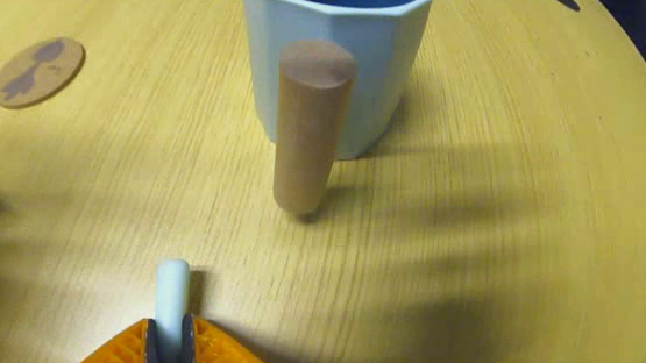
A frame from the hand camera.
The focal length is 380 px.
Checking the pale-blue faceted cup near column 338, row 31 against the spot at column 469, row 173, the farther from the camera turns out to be the spot at column 469, row 173.
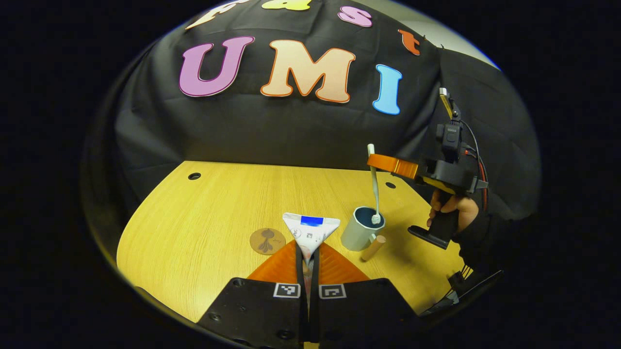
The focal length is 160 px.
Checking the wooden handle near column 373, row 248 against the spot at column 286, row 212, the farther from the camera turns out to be the spot at column 286, row 212.
